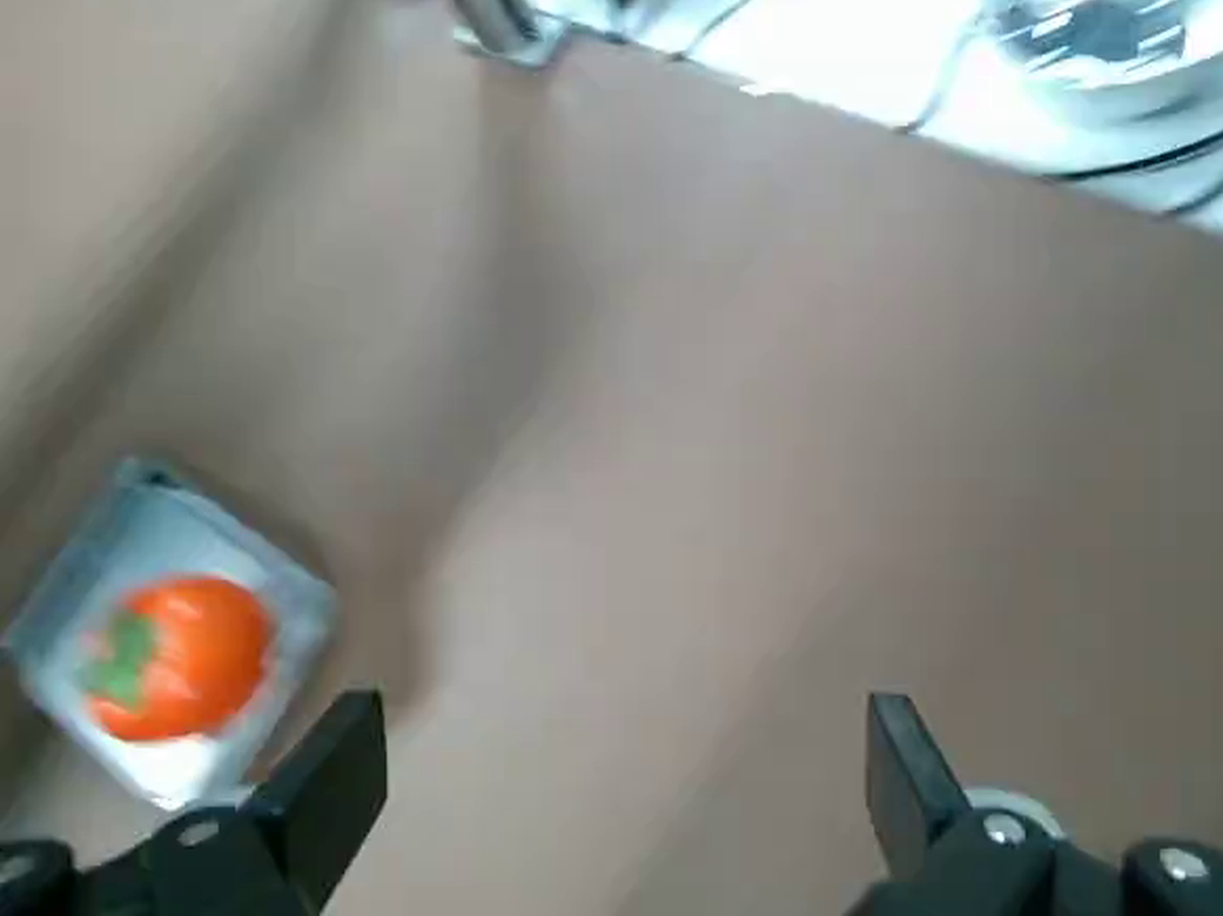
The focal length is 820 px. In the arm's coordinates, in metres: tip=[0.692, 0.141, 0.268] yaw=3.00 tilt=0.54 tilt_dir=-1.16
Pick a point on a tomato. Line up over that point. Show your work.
Tomato: at (179, 654)
Going straight down, the gripper lands at: (826, 700)
Offset right in the image ≈ -0.311 m
Offset up in the image ≈ 0.024 m
Image right, in the arm's axes = (cos(yaw), sin(yaw)) = (cos(3.00), sin(3.00)) = (-0.990, 0.141)
Image up, in the arm's axes = (-sin(yaw), cos(yaw)) = (-0.141, -0.990)
Move = offset right × image right + offset up × image up = -0.311 × (-0.990, 0.141) + 0.024 × (-0.141, -0.990) = (0.305, -0.068) m
New position = tip + move = (0.692, 0.141) + (0.305, -0.068) = (0.997, 0.073) m
Distance to move = √(0.305² + (-0.068)²) = 0.312 m
Lined up before moving (within 0.02 m)? 0.312 ≥ 0.02, so no
